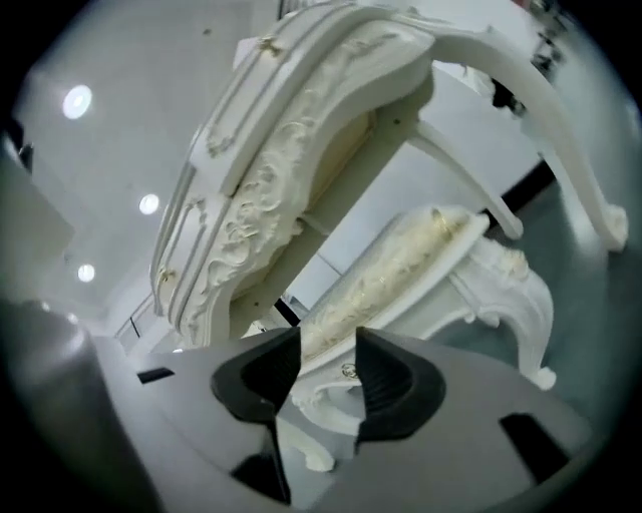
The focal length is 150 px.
What's the z-distance of the dressing table located at (x=271, y=170) from the camera (cm)?
14.8 centimetres, roughly.
Tell me which of the surface at (x=194, y=237) and the surface at (x=284, y=131) sits nearer to the lens.
That would be the surface at (x=284, y=131).
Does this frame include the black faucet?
no
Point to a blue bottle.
I can't see the blue bottle here.
What distance separates the surface at (x=303, y=159) from the camera (cm)?
It's roughly 14.4 centimetres from the lens.
